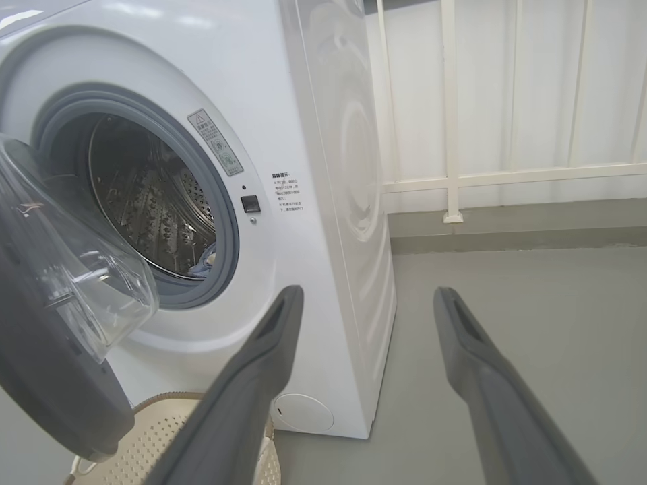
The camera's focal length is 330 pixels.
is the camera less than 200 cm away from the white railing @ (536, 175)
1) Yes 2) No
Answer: 1
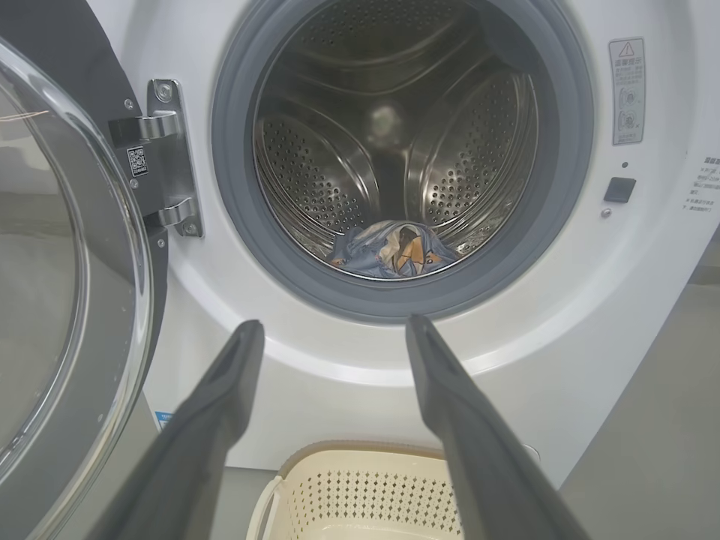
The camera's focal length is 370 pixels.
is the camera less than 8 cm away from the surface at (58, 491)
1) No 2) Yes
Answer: 1
